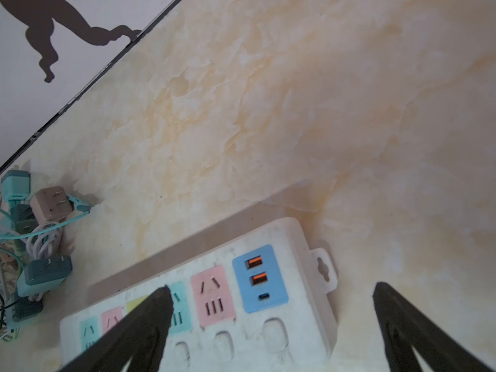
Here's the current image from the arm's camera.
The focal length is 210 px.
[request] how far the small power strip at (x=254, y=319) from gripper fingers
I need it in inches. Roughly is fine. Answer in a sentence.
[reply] The small power strip at (x=254, y=319) sits 2in from the gripper's fingertips.
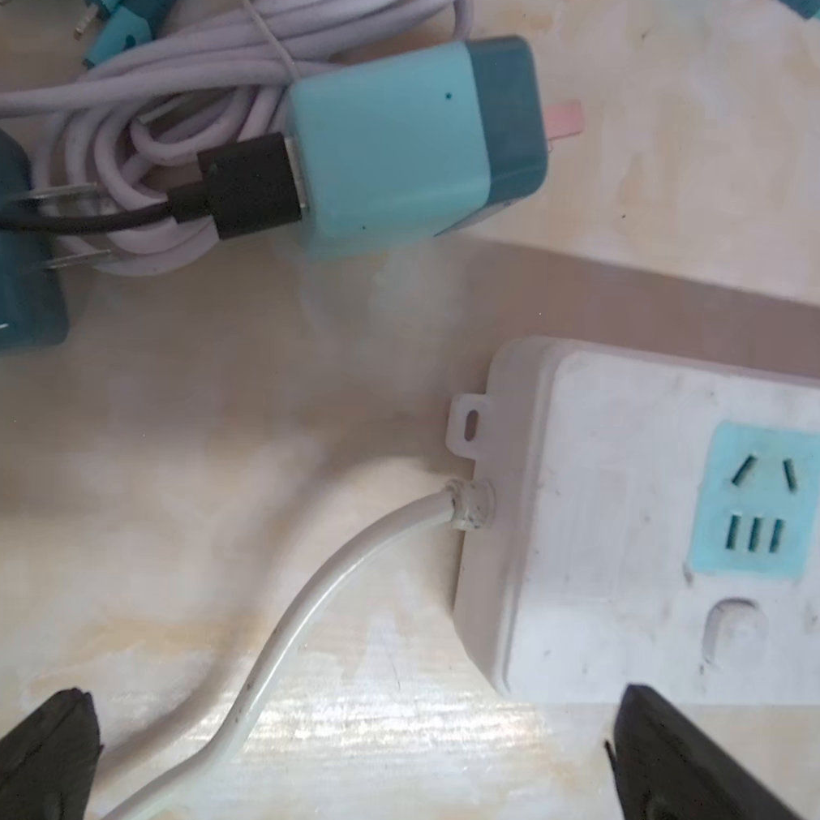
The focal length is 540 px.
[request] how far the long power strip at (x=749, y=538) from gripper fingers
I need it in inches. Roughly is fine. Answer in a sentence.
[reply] The long power strip at (x=749, y=538) sits 4in from the gripper's fingertips.
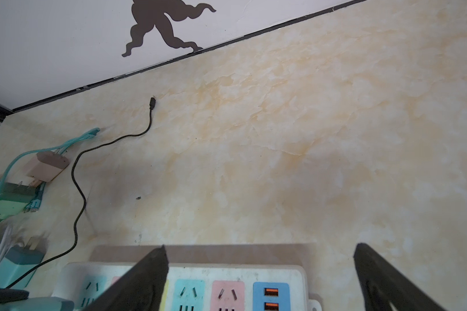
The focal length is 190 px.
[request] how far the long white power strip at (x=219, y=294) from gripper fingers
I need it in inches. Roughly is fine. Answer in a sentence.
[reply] The long white power strip at (x=219, y=294) sits 5in from the gripper's fingertips.
